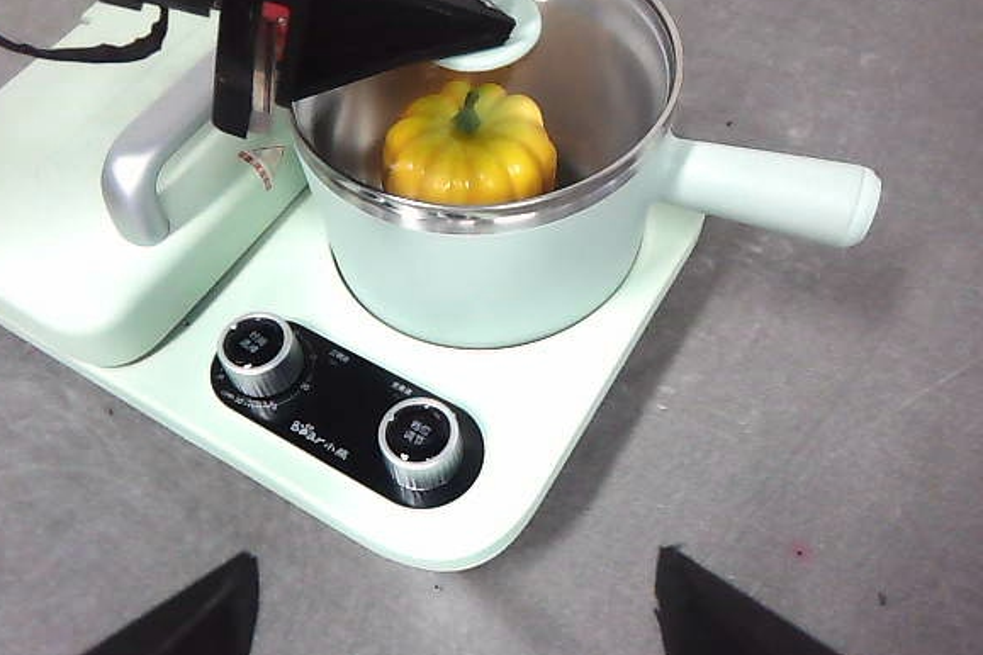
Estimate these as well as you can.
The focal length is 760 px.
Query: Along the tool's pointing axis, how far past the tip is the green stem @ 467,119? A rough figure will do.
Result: 26 centimeters.
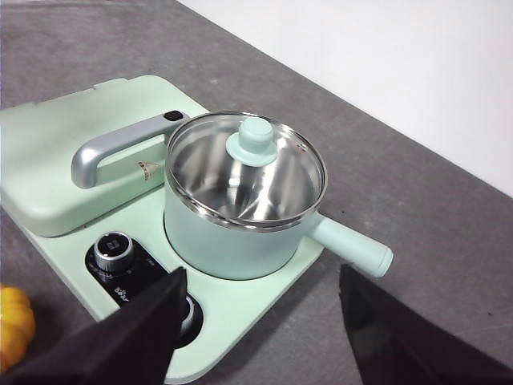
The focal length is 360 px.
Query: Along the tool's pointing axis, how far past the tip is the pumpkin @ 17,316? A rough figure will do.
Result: 14 centimeters.
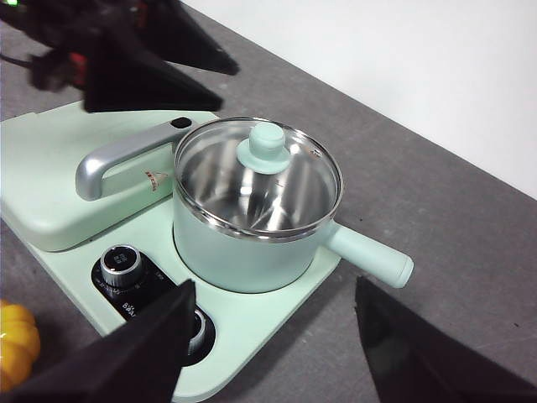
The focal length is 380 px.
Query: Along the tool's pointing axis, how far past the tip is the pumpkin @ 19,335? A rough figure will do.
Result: 14 centimeters.
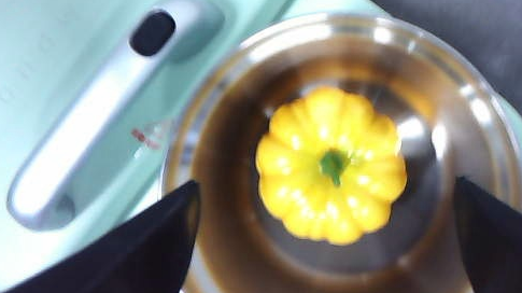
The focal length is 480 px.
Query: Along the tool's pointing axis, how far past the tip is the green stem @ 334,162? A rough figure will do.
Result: 10 centimeters.
